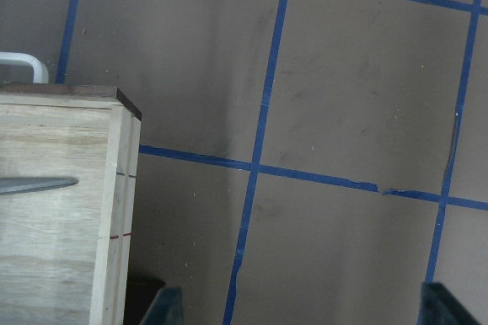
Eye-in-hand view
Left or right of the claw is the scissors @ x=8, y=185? left
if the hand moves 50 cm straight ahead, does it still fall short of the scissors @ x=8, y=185 no
